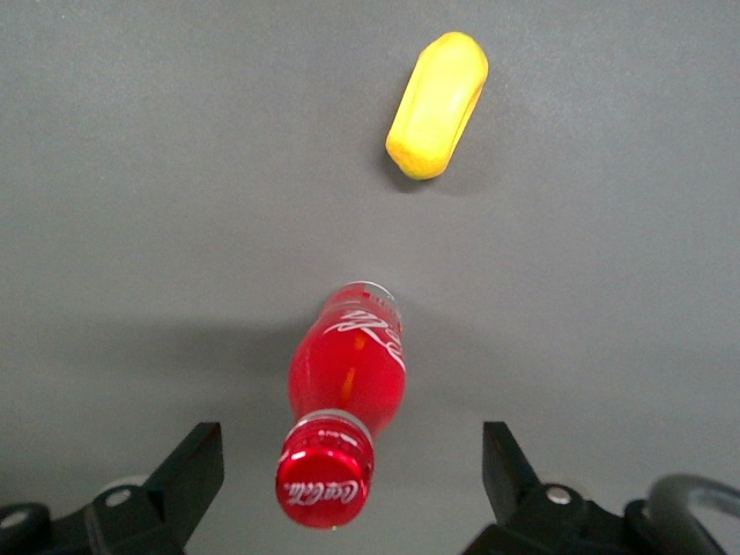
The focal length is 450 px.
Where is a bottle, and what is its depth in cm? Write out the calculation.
Location: (348, 370)
Edge pixels: (289, 397), (394, 412)
Apparent span = √((394 − 289)² + (412 − 397)²) = 106 px
True span ≈ 4.1 cm
Distance = focal length × true span ÷ apparent span = 450 × 4.1 ÷ 106 = 17.4 cm
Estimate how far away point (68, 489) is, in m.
0.329
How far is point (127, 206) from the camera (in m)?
0.295
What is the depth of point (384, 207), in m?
0.294
